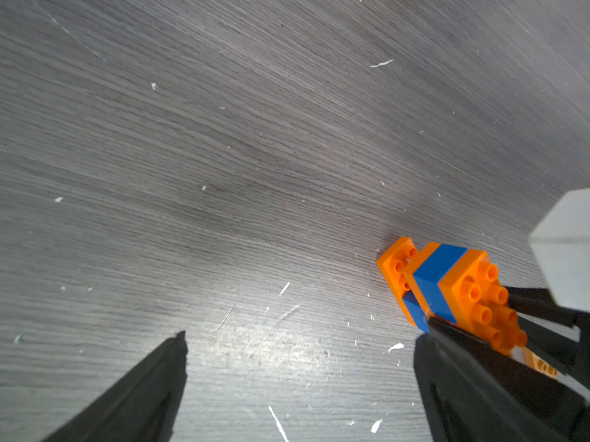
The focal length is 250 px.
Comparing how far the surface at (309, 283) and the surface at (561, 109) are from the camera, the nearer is the surface at (309, 283).
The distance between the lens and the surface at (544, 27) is 10 inches.
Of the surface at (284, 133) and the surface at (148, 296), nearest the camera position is the surface at (148, 296).
